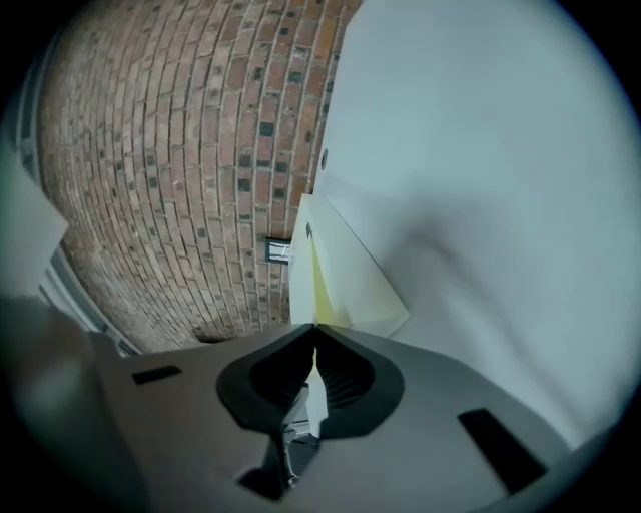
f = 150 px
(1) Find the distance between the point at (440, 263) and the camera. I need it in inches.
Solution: 3.6 in.
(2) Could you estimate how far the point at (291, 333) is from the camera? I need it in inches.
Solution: 3.5 in.
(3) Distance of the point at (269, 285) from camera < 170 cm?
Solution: Yes.
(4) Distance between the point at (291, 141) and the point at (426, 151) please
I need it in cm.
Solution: 43.5 cm.
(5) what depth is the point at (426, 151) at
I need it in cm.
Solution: 9.7 cm.
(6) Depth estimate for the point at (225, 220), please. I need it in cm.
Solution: 49.4 cm.
